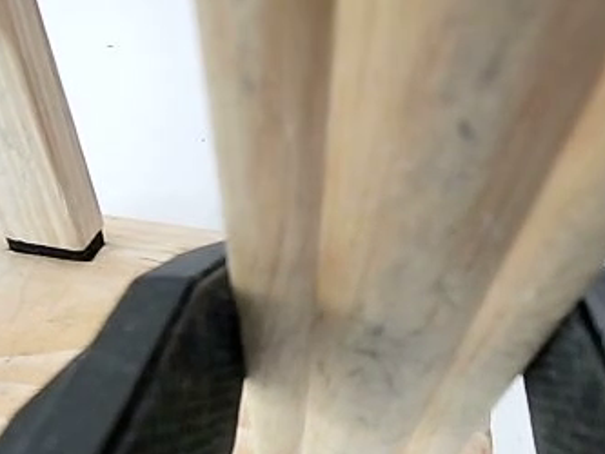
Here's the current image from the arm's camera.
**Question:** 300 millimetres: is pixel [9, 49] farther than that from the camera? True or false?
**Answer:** False.

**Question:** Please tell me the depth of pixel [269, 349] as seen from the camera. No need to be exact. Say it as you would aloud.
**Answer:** Eighty-three millimetres.

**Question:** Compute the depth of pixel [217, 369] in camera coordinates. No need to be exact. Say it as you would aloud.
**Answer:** Seventy-eight millimetres.

